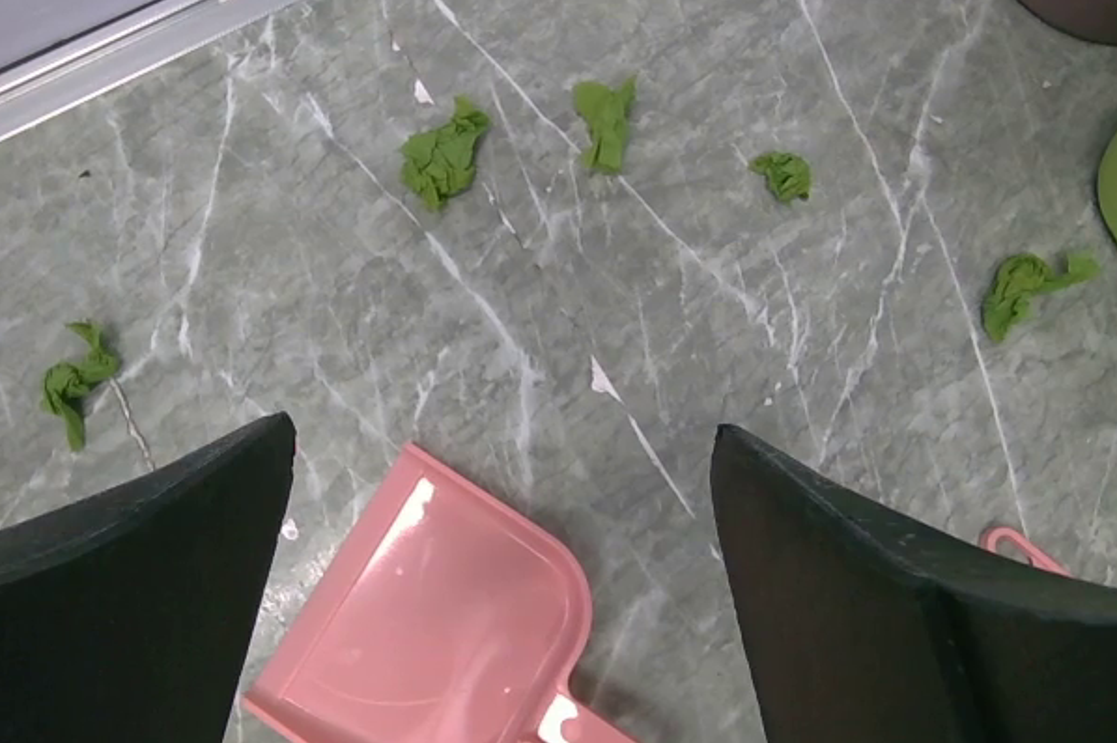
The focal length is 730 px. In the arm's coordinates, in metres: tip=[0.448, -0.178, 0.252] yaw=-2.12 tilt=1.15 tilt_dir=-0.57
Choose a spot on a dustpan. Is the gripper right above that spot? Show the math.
Dustpan: at (430, 637)
Spot straight below the gripper: (500, 505)
Error right in the picture ≈ -0.034 m
Error up in the picture ≈ -0.063 m
Picture right, in the arm's axes = (cos(yaw), sin(yaw)) = (cos(-2.12), sin(-2.12)) = (-0.522, -0.853)
Picture up, in the arm's axes = (-sin(yaw), cos(yaw)) = (0.853, -0.522)
Move = error right × picture right + error up × picture up = -0.034 × (-0.522, -0.853) + (-0.063) × (0.853, -0.522) = (-0.036, 0.062) m
Target = tip + move = (0.448, -0.178) + (-0.036, 0.062) = (0.412, -0.116) m
Distance to move = √((-0.036)² + 0.062²) = 0.072 m
Lined up (within 0.02 m)? 0.072 ≥ 0.02, so no
